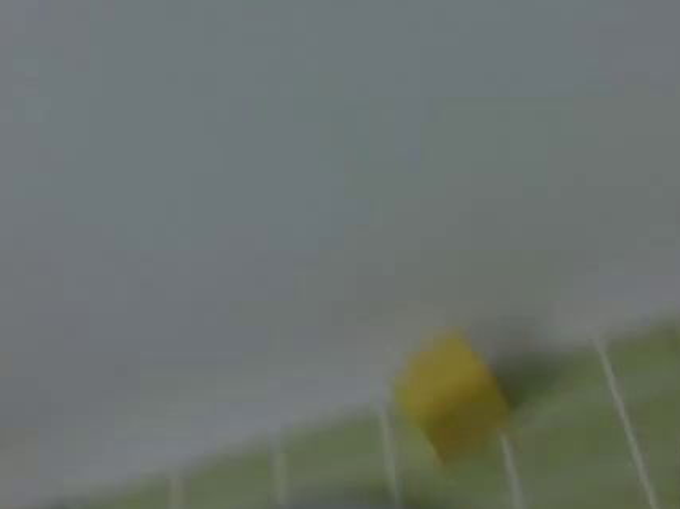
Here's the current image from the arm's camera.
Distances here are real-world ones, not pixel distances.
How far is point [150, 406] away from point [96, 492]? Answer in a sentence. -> The estimated distance from point [96, 492] to point [150, 406] is 4.2 cm.
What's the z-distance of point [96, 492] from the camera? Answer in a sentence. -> Looking through the camera, point [96, 492] is about 61.4 cm away.
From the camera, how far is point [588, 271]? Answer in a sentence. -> Relative to the camera, point [588, 271] sits at a depth of 58.0 cm.
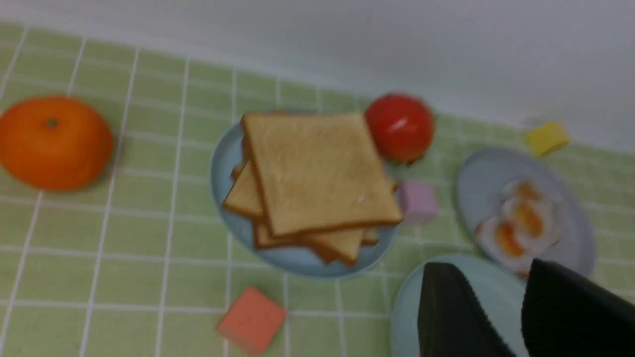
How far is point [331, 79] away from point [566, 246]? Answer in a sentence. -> The estimated distance from point [566, 246] to point [331, 79] is 32.0 cm.
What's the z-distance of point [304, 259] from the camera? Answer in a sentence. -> Looking through the camera, point [304, 259] is about 37.1 cm away.
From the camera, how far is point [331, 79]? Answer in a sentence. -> Relative to the camera, point [331, 79] sits at a depth of 49.4 cm.
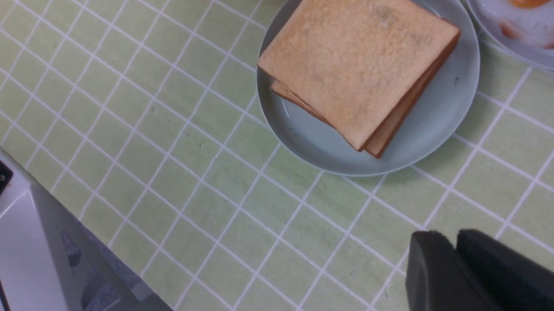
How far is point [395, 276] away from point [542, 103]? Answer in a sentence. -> The estimated distance from point [542, 103] to point [395, 276] is 18.2 cm.
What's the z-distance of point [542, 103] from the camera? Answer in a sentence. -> Looking through the camera, point [542, 103] is about 32.0 cm away.
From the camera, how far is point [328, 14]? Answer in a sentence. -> Relative to the camera, point [328, 14] sits at a depth of 33.9 cm.
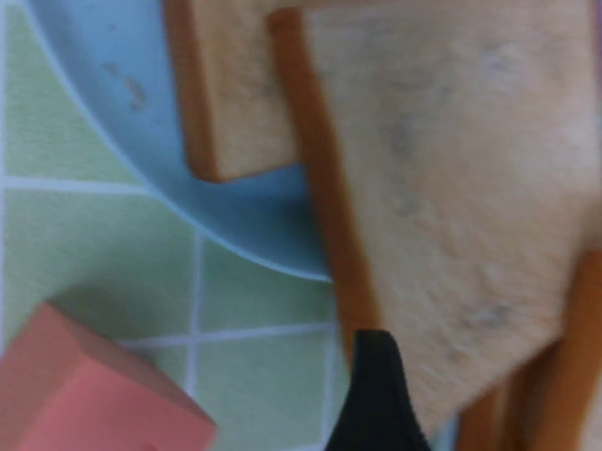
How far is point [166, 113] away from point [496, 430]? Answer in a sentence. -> The estimated distance from point [496, 430] to point [166, 113] is 16.4 cm.
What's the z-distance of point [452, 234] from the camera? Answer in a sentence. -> Looking through the camera, point [452, 234] is about 15.5 cm away.
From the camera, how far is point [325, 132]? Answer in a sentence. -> Relative to the camera, point [325, 132] sits at a depth of 13.2 cm.
